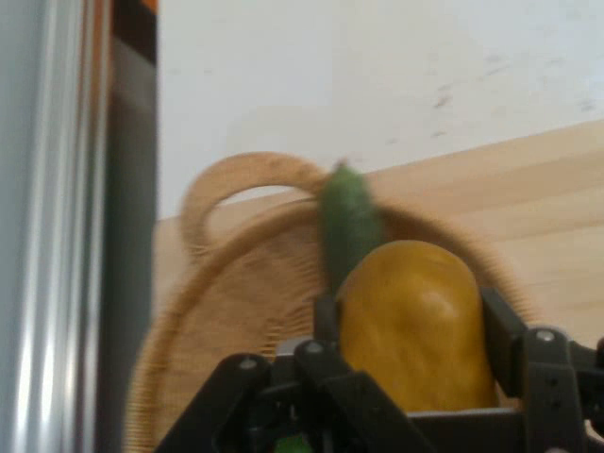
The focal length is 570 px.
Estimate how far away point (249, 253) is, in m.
0.392
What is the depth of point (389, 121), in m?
0.455
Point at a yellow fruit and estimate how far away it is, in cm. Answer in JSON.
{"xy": [411, 329], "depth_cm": 16.3}
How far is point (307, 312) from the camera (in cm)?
41.8
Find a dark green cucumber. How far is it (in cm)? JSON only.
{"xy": [351, 222], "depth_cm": 31.7}
